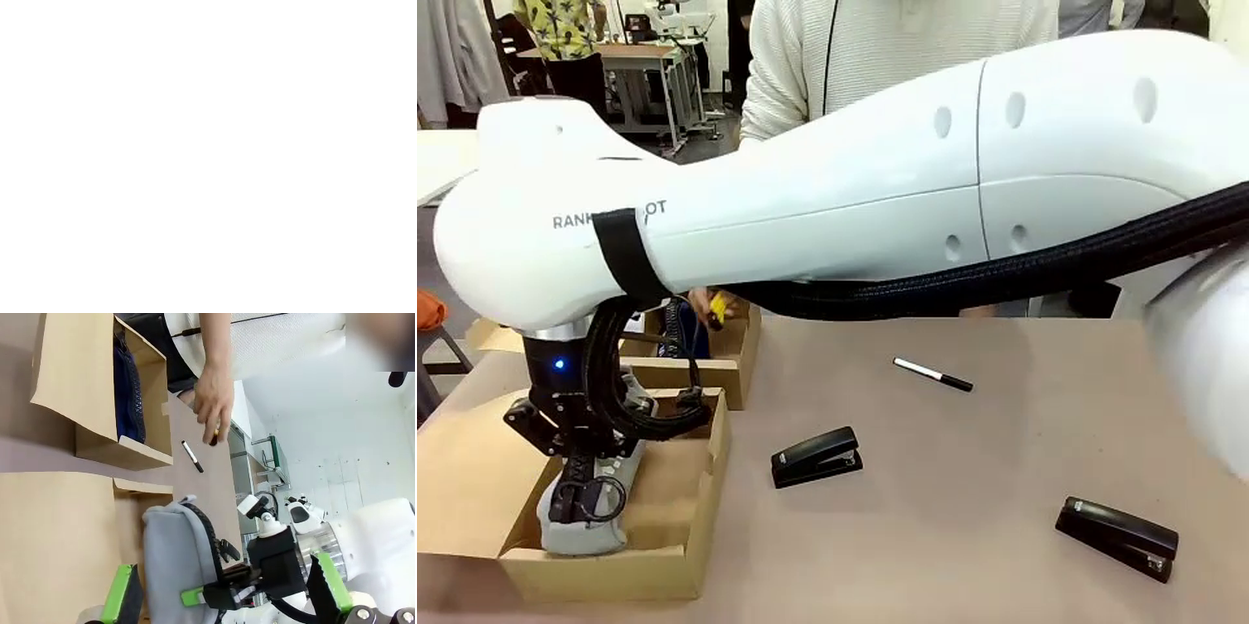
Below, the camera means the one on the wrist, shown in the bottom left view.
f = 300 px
What's the range from the camera to point [274, 623], in centimetres? 96.5 cm
How far does point [104, 402] sit from the pouch near [173, 568], in centimetres? 25.5 cm
Is point [228, 622] farther from the camera than point [30, 359], or is it the other way around? Point [228, 622]
So how far away from us is the pouch near [173, 568] in this picture, in centimetres? 39.8 cm
How far off is point [104, 402] from whoever took this picture, in centimetres? 40.9 cm
Depth to point [339, 468], please. Measure in centimetres. 341.3 cm
